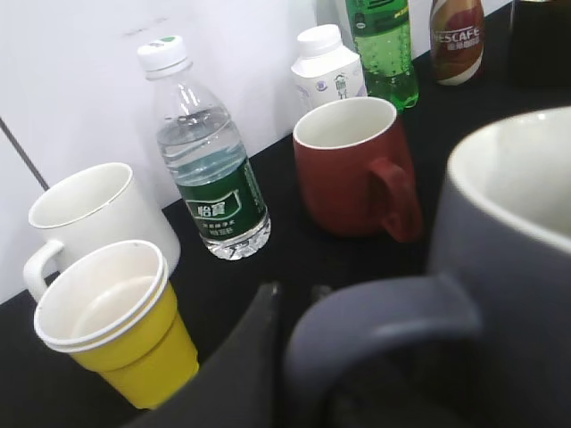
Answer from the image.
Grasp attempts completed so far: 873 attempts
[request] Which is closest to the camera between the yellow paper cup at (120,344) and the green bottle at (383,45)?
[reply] yellow paper cup
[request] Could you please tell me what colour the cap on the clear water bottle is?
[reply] The cap on the clear water bottle is white.
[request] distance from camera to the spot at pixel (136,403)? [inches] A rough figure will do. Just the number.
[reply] 10
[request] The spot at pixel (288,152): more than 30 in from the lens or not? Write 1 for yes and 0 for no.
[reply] 0
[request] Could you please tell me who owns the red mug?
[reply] Sorry, the photo can't show that.
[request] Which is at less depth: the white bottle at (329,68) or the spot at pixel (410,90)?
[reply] white bottle at (329,68)
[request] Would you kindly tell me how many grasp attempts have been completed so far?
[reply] 873 attempts
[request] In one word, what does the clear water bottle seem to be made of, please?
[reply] Plastic
